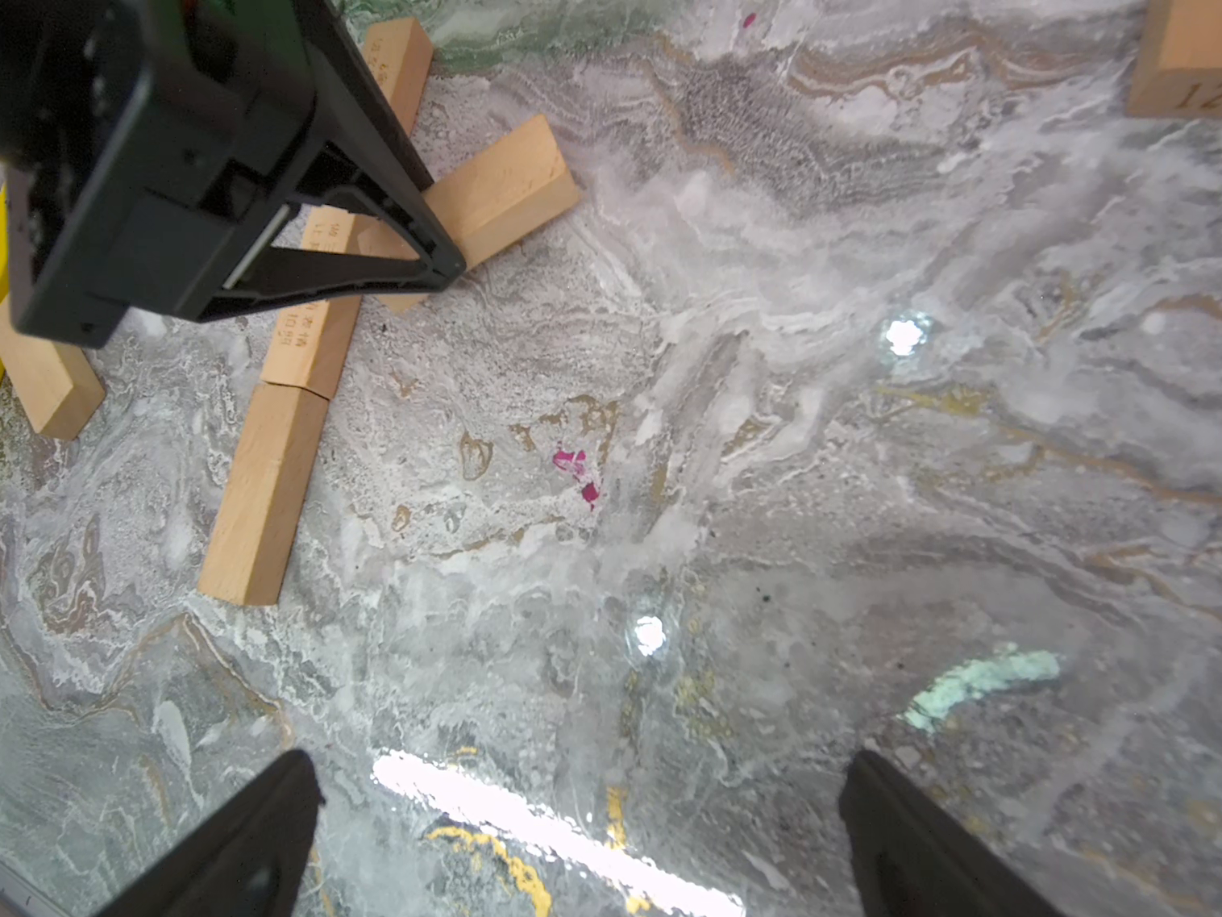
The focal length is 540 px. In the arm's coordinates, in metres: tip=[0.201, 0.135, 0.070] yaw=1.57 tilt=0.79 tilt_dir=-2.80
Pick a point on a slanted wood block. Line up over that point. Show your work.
Slanted wood block: pixel (46, 374)
Where the gripper would land: (647, 729)
Error right in the picture ≈ -0.280 m
Error up in the picture ≈ 0.134 m
Picture right, in the arm's axes = (cos(yaw), sin(yaw)) = (cos(1.57), sin(1.57)) = (0.001, 1.000)
Picture up, in the arm's axes = (-sin(yaw), cos(yaw)) = (-1.000, 0.001)
Move = error right · picture right + error up · picture up = -0.280 · (0.001, 1.000) + 0.134 · (-1.000, 0.001) = (-0.134, -0.280) m
Goal = tip + move = (0.201, 0.135) + (-0.134, -0.280) = (0.067, -0.145) m
Length of the move = √((-0.134)² + (-0.280)²) = 0.310 m
Lined up before the move (within 0.02 m)? 0.310 ≥ 0.02, so no
